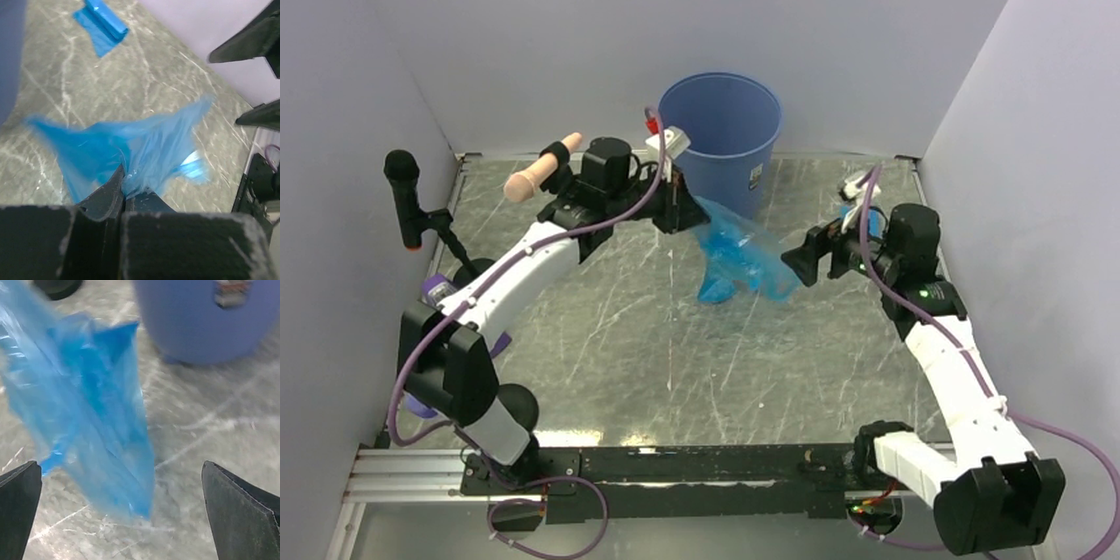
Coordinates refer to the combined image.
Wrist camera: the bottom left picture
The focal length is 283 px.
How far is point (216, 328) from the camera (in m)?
0.33
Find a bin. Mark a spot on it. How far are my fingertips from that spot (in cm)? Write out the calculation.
Where the fingertips would meet: at (120, 468), depth ≈ 14.9 cm
Bin: at (211, 306), depth ≈ 29.9 cm
Forward = object depth − fingertip depth = 29.9 − 14.9 = 15.0 cm
Right of the fingertips ≈ 9.2 cm
Down from the fingertips ≈ -15.4 cm
Straight-line distance = √(forward² + right² + down²) = √(15.0² + 9.2² + (-15.4)²) = 23.4 cm
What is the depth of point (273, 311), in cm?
33.4
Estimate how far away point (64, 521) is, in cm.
39.0
